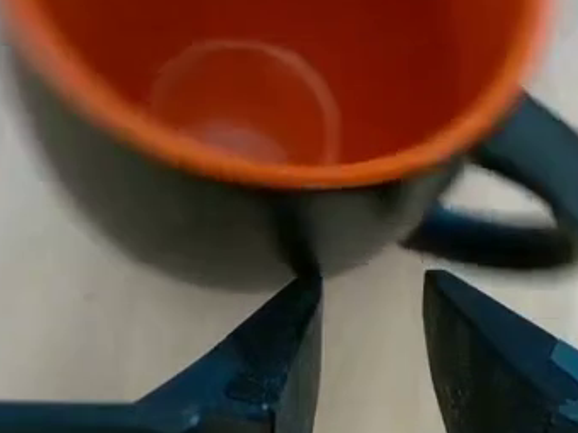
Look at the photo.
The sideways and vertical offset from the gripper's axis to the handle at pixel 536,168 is 28 millimetres right and 27 millimetres up.
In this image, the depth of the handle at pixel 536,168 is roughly 95 millimetres.
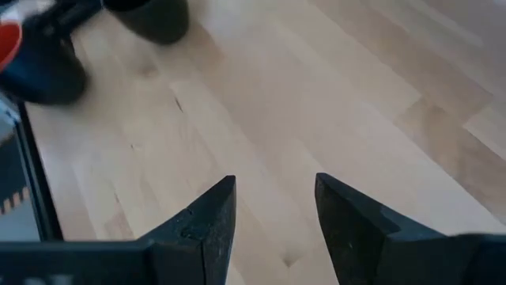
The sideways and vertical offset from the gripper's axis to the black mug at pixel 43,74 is 307 millimetres left and 20 millimetres up.
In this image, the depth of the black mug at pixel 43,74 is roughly 357 millimetres.
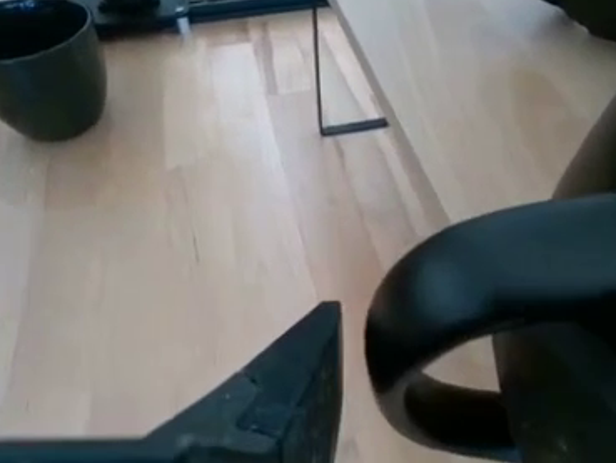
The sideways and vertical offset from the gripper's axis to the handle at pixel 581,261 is 26 millimetres right and 21 millimetres up.
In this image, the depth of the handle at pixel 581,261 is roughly 90 millimetres.
